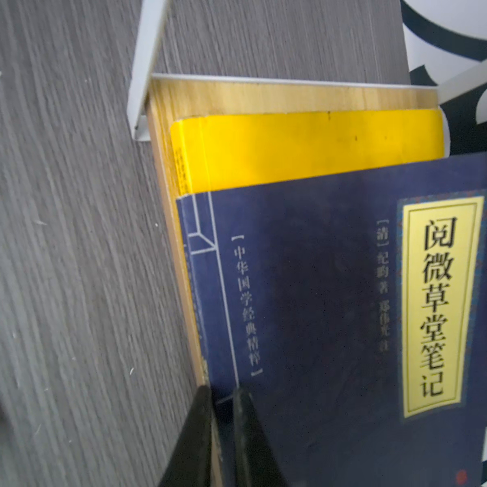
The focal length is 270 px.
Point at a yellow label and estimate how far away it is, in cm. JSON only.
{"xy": [440, 239], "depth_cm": 11.3}
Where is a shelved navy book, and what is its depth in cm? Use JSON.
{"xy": [351, 278], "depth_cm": 10.7}
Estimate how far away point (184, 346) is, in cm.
14.7
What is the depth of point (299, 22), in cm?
18.5
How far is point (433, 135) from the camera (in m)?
0.145
